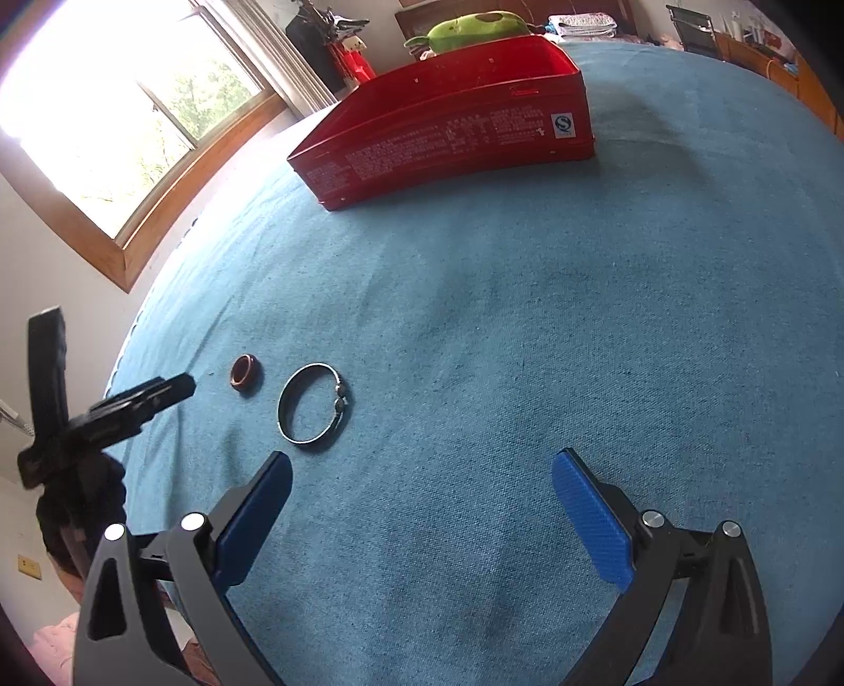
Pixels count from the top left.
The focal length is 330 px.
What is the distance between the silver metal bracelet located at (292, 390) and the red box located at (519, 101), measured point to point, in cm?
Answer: Just about 23.5 centimetres.
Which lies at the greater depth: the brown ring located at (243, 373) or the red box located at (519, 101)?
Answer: Probably the brown ring.
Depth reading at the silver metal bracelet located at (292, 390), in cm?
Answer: It's roughly 18.7 centimetres from the lens.
